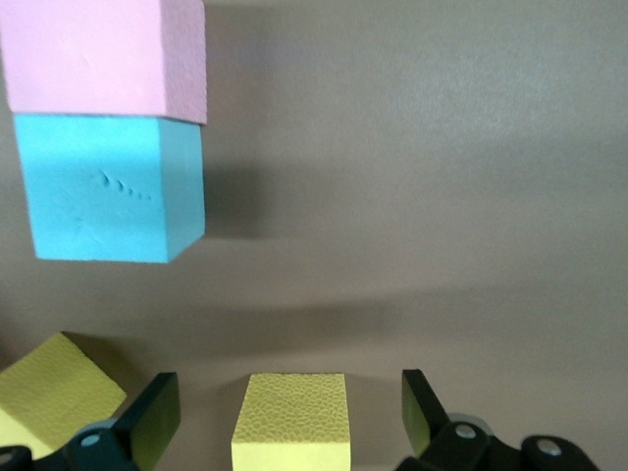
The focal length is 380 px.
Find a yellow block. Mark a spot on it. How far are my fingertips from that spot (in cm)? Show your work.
Where the fingertips would meet: pixel (291, 375), depth ≈ 16.4 cm
Yellow block: pixel (290, 422), depth ≈ 20.5 cm
Forward = object depth − fingertip depth = 20.5 − 16.4 = 4.1 cm
Right of the fingertips ≈ -0.3 cm
Down from the fingertips ≈ 4.1 cm
Distance = √(forward² + right² + down²) = √(4.1² + (-0.3)² + 4.1²) = 5.8 cm
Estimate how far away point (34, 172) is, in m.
0.154
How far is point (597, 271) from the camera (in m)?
0.223
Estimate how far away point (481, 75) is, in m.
0.199
